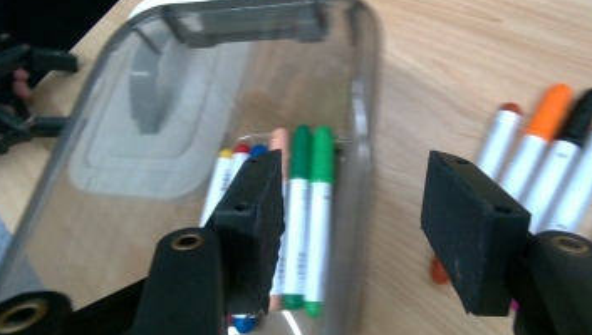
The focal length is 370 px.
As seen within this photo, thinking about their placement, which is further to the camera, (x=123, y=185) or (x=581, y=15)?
(x=123, y=185)

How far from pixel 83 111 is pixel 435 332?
0.243 metres

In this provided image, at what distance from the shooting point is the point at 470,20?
0.295 metres

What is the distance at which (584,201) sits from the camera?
8.20 inches

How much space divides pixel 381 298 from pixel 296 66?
0.698 ft

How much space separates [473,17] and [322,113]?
0.494 ft

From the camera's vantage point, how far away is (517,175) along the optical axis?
22.5 centimetres

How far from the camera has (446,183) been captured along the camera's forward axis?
0.088m

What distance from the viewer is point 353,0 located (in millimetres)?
174

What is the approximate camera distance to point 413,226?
249 millimetres

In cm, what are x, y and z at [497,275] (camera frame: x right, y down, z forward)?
(4.1, 2.2, 7.3)

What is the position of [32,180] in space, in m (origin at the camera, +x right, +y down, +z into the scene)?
(-0.270, 0.013, 0.390)

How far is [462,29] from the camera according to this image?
295 millimetres

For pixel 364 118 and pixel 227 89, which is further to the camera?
pixel 227 89

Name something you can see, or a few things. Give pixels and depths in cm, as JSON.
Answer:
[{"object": "loose markers", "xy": [567, 156], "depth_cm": 21.9}, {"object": "box", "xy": [215, 89], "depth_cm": 35.0}]

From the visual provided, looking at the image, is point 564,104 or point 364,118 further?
point 564,104

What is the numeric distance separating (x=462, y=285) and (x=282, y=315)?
196mm

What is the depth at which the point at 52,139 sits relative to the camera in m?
0.406
